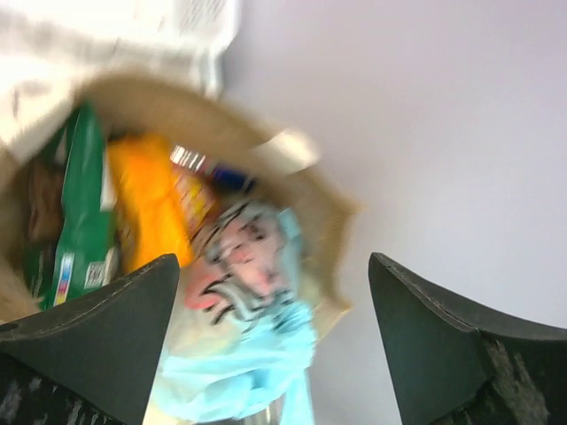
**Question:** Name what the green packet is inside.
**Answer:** a brown open container

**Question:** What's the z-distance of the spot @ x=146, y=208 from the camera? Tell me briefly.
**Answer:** I'd estimate 31.3 cm.

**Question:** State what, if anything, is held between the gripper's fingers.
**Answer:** The gripper is open and not holding anything.

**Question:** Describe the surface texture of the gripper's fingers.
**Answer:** The fingers have fine ridges along their surface.

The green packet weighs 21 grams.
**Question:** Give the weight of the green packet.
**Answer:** 21 grams

